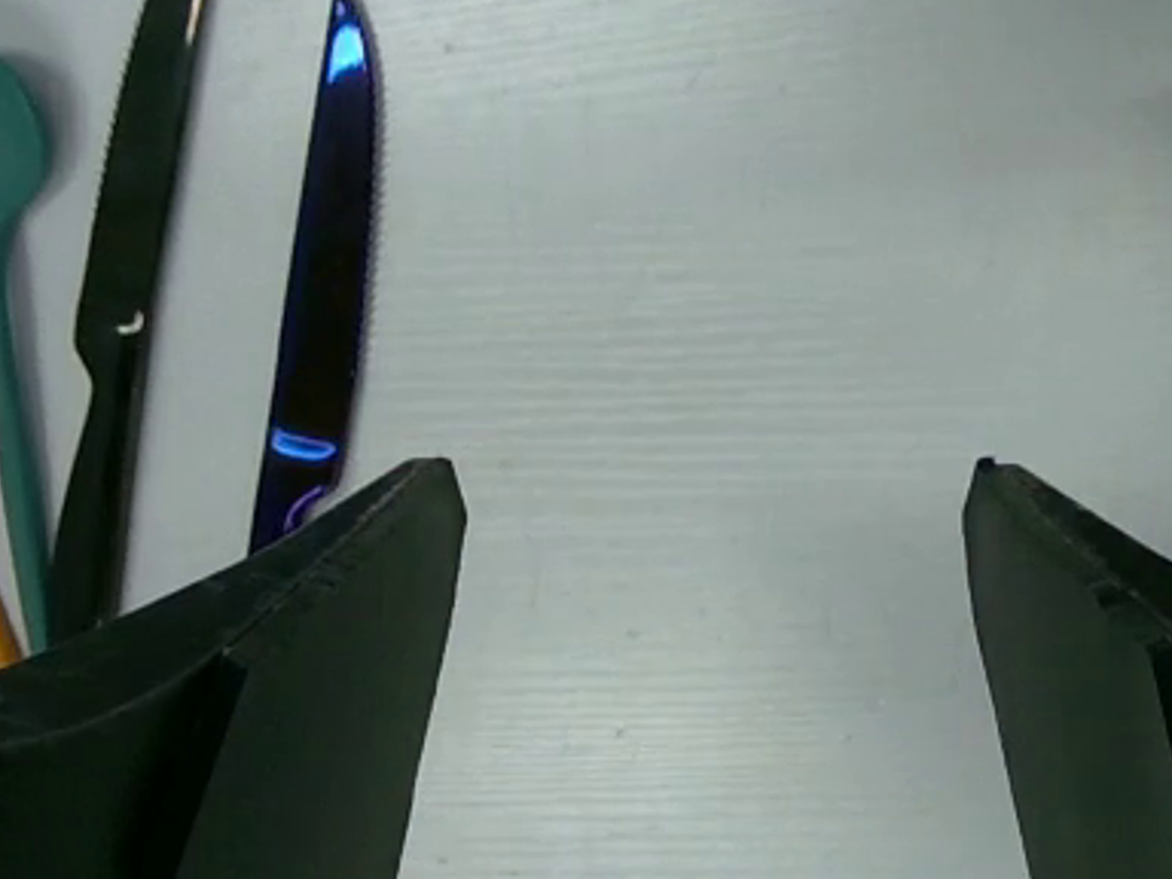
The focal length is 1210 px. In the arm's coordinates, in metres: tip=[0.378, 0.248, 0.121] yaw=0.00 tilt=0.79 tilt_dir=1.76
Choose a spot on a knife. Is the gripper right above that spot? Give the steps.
Knife: pixel (321, 340)
Spot straight below the gripper: (812, 376)
Gap right in the picture: about -0.113 m
Gap up in the picture: about 0.007 m
Picture right, in the arm's axes = (cos(yaw), sin(yaw)) = (cos(0.00), sin(0.00)) = (1.000, 0.000)
Picture up, in the arm's axes = (-sin(yaw), cos(yaw)) = (0.000, 1.000)
Move = gap right * picture right + gap up * picture up = -0.113 * (1.000, 0.000) + 0.007 * (0.000, 1.000) = (-0.113, 0.007) m
Target = tip + move = (0.378, 0.248) + (-0.113, 0.007) = (0.265, 0.255) m
Length of the move = sqrt((-0.113)^2 + 0.007^2) = 0.113 m
Lined up (within 0.02 m)? 0.113 >= 0.02, so no
